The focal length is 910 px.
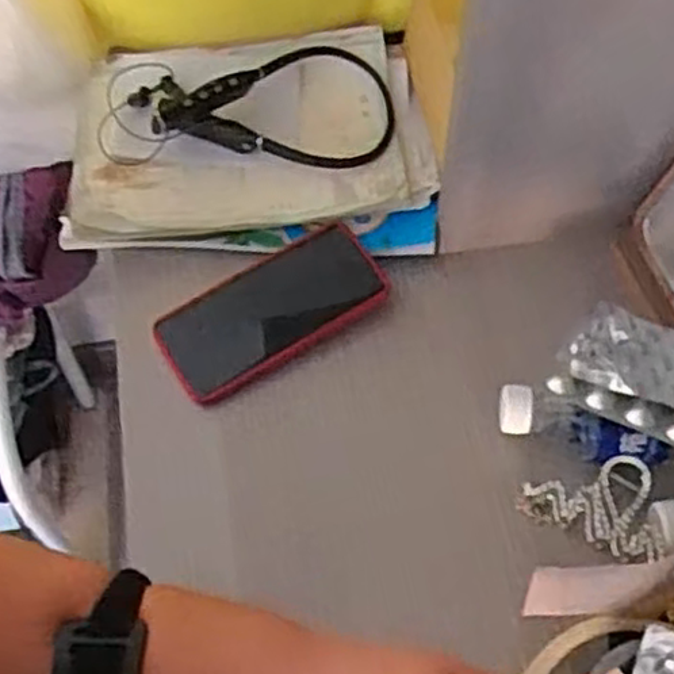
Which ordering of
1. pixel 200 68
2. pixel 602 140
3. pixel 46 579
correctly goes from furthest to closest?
pixel 200 68, pixel 602 140, pixel 46 579

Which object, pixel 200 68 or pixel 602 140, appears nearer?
pixel 602 140

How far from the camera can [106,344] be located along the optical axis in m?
1.47

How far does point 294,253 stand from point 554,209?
198 millimetres

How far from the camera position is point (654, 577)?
479mm

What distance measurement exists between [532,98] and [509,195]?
0.09m

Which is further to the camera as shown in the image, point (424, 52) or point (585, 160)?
point (424, 52)

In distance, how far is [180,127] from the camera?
0.71 m

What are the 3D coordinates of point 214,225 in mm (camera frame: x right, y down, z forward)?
(-93, -86, 702)

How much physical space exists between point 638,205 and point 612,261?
0.184 ft

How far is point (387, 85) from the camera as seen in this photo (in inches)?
29.21

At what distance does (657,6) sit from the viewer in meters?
0.54

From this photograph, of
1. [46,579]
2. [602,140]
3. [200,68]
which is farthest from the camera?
[200,68]

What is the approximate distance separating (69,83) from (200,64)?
0.367 ft

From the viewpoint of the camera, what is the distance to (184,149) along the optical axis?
27.94 inches

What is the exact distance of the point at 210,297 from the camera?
66.7 cm

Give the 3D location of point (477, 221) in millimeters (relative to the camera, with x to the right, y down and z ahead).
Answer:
(107, -89, 689)

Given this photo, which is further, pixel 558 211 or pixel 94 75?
pixel 94 75

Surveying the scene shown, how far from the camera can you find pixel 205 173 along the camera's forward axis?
71.0 centimetres

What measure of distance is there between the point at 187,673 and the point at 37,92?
547 millimetres

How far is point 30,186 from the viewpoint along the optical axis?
33.90 inches

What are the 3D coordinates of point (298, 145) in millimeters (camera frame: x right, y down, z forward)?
(-31, -154, 732)

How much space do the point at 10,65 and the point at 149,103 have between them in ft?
0.41
